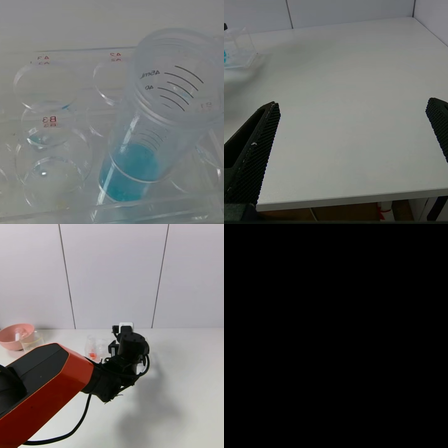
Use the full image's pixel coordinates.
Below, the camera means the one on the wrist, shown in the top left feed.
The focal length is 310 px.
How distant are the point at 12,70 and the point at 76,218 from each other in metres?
0.13

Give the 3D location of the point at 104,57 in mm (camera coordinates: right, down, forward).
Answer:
(-7, -48, 267)

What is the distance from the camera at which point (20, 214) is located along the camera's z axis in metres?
0.18

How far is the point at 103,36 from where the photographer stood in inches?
11.15

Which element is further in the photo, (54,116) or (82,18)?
(82,18)

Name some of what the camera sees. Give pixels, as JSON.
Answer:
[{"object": "clear plastic tube rack", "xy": [177, 215]}]

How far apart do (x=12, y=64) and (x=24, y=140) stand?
2.98 inches

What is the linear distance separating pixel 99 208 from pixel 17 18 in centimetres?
19.1

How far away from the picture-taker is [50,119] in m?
0.22

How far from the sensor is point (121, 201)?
0.623ft

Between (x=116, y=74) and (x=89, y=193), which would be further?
(x=116, y=74)

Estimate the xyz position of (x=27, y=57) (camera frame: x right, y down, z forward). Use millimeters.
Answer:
(-72, -46, 254)

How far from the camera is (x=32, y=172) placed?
19.3 cm

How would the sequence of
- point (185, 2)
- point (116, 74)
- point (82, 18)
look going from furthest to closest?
1. point (185, 2)
2. point (82, 18)
3. point (116, 74)

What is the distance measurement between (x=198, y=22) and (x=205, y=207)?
19.1cm

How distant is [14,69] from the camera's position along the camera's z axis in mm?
244

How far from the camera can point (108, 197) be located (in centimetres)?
19.5

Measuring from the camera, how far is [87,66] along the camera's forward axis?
25.7cm
